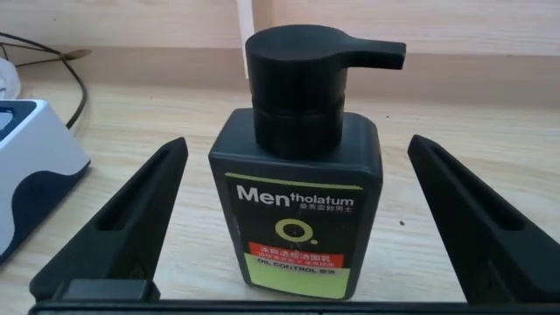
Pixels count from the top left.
**If I'm looking through this camera, how far away is the point at <309, 51>?
A) 0.049 m
B) 0.085 m**
B

**From the camera, how far is the point at <493, 234>?
A) 0.037 m
B) 0.073 m
C) 0.144 m
D) 0.286 m**
B

**Is the camera closer to the point at <59, 277> than to the point at <38, 247>?
A) No
B) Yes**
B

**What's the z-distance of the point at <35, 204> from the camera?
A) 0.050 m
B) 0.103 m
C) 0.025 m
D) 0.212 m**
D

**Identify the one closer to the camera: the point at <498, 226> or the point at <352, 216>.
A) the point at <352, 216>
B) the point at <498, 226>**
B

